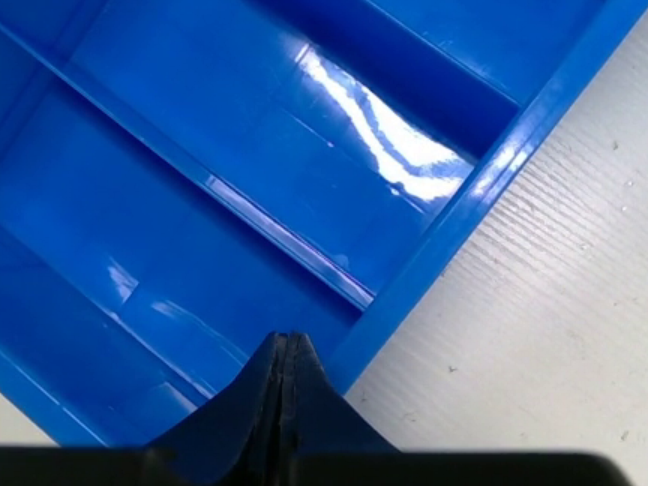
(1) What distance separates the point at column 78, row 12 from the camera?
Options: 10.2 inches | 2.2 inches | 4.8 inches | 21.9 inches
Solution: 10.2 inches
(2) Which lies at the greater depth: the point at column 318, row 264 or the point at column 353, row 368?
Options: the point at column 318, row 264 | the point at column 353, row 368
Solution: the point at column 318, row 264
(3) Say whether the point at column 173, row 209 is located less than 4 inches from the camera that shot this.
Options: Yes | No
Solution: No
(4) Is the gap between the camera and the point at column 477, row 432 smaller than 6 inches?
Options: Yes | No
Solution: No
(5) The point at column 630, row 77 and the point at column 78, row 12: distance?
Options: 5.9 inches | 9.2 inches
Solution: 9.2 inches
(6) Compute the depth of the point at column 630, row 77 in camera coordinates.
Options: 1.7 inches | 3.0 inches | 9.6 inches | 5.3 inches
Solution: 9.6 inches
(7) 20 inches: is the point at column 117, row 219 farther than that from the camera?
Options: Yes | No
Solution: No
